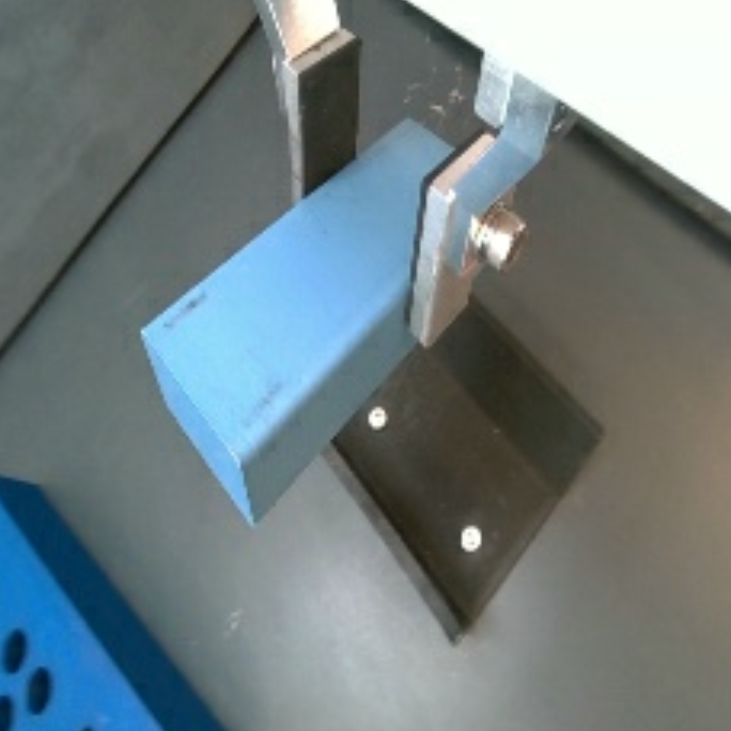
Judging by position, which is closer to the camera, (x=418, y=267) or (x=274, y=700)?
(x=418, y=267)

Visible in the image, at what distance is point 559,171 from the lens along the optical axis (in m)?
0.33

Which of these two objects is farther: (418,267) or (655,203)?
(655,203)

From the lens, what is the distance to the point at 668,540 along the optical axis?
0.27 m

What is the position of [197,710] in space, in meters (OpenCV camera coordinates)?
(-0.099, 0.153, 0.293)

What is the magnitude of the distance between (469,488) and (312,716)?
13.4 centimetres

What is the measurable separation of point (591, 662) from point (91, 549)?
323 millimetres

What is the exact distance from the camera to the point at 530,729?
10.36 inches

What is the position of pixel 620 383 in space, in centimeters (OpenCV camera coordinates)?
(14.6, 0.8, 29.2)

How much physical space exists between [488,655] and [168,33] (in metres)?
0.41

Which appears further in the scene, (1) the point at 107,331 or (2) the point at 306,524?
(1) the point at 107,331

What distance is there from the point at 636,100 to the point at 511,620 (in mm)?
251

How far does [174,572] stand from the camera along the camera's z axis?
1.080 ft

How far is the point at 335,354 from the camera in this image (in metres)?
0.13

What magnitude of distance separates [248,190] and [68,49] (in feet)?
0.54

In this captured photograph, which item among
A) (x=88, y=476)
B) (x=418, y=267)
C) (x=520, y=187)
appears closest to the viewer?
(x=418, y=267)

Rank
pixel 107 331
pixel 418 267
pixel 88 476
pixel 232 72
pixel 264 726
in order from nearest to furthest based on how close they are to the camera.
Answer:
1. pixel 418 267
2. pixel 264 726
3. pixel 88 476
4. pixel 107 331
5. pixel 232 72

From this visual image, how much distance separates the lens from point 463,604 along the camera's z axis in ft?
0.91

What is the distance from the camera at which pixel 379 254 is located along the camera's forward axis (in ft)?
0.46

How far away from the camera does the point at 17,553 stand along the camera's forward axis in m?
0.30

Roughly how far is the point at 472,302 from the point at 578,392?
0.07 metres

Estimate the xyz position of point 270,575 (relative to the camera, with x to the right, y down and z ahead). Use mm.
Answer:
(-59, 99, 314)

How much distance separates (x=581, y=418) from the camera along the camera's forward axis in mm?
258
